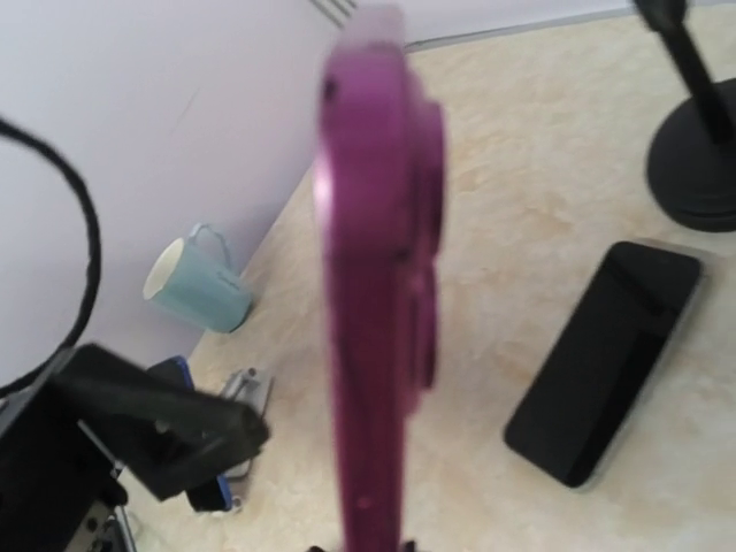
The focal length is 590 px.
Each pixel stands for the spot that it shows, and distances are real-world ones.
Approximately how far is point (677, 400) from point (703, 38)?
283mm

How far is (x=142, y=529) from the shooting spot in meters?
0.625

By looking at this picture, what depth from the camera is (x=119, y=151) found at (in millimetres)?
711

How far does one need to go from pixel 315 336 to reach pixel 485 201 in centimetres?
20.8

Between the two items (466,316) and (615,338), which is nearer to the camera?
(615,338)

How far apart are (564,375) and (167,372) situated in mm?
351

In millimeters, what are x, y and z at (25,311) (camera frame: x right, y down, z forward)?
(-431, 44, 688)

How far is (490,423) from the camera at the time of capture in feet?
1.192

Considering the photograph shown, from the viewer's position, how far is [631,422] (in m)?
0.293

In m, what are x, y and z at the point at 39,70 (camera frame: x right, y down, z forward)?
(-0.395, -0.252, 0.641)

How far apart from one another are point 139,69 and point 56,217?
0.216m

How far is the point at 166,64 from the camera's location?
719 millimetres

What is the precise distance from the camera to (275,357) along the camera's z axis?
1.978 ft

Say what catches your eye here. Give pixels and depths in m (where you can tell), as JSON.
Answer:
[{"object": "purple-backed phone", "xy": [374, 289]}, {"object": "black phone", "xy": [604, 362], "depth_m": 0.315}]

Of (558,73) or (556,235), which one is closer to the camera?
(556,235)

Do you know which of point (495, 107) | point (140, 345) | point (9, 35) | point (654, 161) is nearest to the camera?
point (654, 161)

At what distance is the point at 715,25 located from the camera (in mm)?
384

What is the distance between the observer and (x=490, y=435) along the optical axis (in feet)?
1.177
